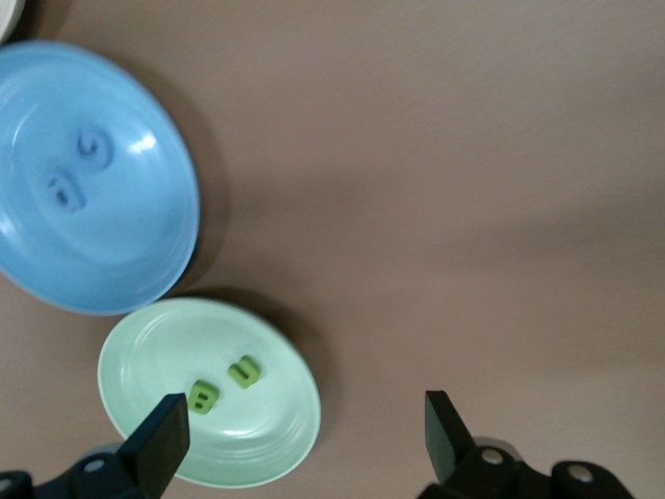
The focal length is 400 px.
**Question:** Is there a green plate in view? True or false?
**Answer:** true

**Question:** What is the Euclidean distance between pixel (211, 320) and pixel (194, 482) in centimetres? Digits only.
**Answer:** 16.8

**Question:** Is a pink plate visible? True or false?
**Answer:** false

